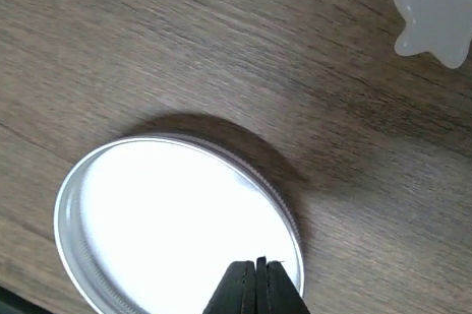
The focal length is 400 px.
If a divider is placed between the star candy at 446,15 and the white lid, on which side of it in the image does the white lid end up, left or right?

left

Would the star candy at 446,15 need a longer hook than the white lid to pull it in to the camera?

no

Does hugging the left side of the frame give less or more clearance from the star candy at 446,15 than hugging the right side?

more

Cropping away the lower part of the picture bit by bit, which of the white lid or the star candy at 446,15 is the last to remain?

the star candy

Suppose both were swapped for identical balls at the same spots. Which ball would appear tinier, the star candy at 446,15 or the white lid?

the white lid

